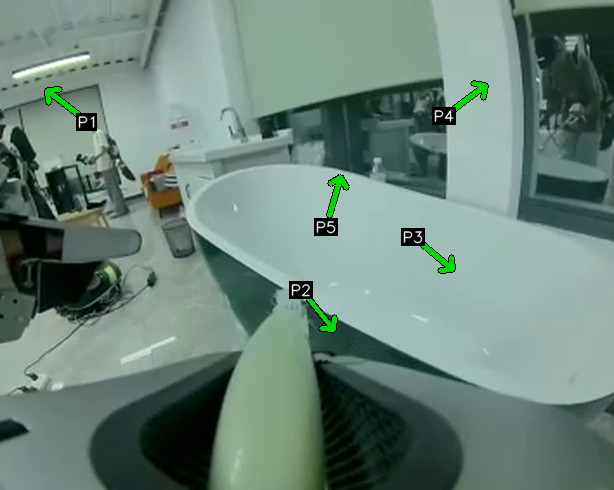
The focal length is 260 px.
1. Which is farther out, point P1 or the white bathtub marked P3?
point P1
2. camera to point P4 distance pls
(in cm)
roughly 59.0 cm
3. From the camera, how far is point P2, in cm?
roughly 42.1 cm
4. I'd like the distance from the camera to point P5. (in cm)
roughly 109.3 cm
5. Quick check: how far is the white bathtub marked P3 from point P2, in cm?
roughly 57.2 cm
